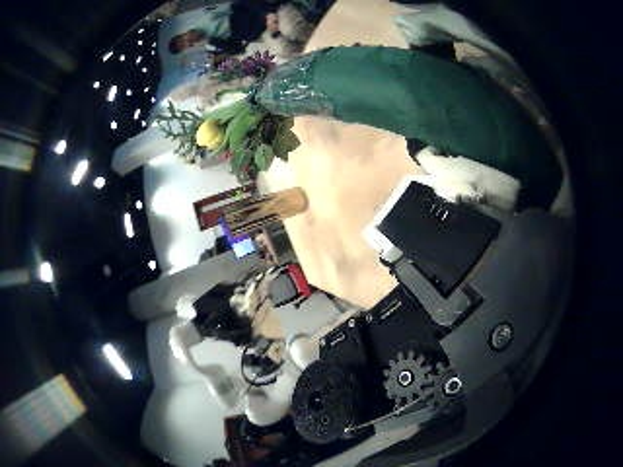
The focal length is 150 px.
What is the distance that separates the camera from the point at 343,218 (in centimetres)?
40.5

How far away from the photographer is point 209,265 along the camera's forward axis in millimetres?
2178

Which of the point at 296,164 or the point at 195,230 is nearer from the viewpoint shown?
the point at 296,164

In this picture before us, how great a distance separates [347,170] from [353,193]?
0.188 feet

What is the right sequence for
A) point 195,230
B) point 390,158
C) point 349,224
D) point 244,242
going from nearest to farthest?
point 390,158, point 349,224, point 244,242, point 195,230

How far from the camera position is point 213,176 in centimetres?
372.5

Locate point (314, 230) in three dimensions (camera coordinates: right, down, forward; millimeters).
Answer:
(29, 2, 585)

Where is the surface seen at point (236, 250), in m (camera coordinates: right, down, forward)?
(-1.093, 0.309, 2.149)

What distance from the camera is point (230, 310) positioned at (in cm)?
24.3

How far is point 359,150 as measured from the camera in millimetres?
278

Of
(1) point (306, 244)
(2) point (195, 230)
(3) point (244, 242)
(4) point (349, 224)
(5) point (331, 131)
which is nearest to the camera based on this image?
(5) point (331, 131)

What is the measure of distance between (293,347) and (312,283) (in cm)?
42.9

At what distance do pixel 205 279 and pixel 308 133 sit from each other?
8.811 feet

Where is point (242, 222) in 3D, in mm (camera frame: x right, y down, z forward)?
(-203, -23, 442)

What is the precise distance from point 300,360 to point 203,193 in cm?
457.1

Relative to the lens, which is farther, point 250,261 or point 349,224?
point 250,261

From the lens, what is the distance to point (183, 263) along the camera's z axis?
10.481 ft

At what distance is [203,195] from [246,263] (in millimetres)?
2668

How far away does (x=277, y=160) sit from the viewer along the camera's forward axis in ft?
2.158

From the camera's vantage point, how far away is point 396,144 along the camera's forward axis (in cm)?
20.6

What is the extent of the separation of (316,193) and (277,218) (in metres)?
0.159

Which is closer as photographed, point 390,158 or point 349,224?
point 390,158

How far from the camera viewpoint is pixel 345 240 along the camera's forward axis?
0.432 metres
